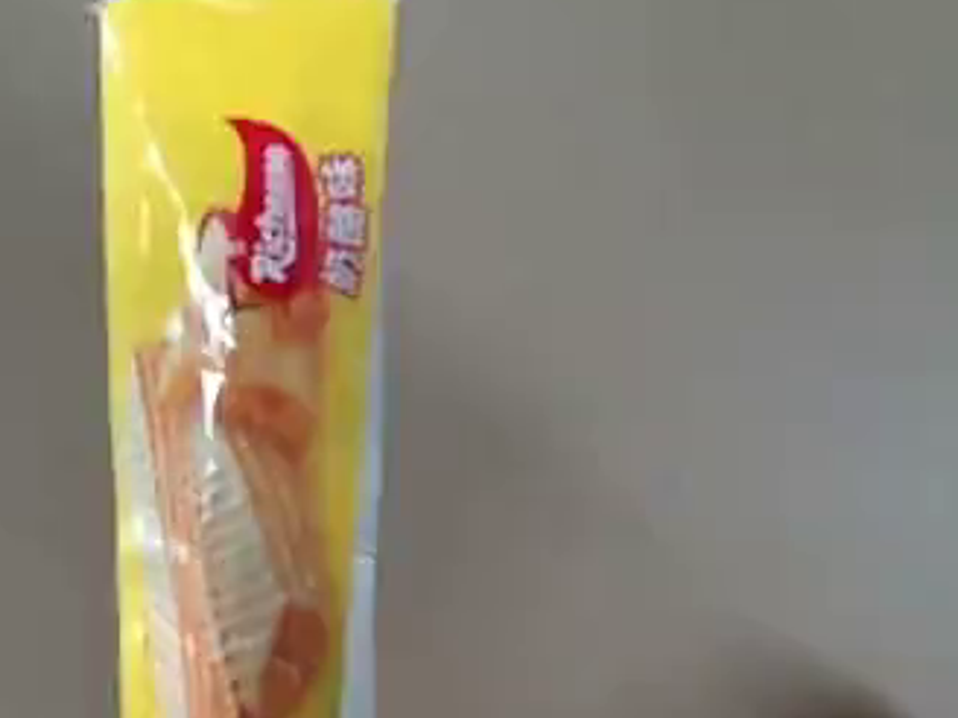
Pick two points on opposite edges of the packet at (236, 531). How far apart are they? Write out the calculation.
Physical size ≈ 2.3 cm
Endpoints: (118, 531), (357, 531)
Size in the image = 357 - 118 = 239 px
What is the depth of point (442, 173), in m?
0.506
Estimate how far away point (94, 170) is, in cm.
55.4
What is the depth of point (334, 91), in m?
0.099
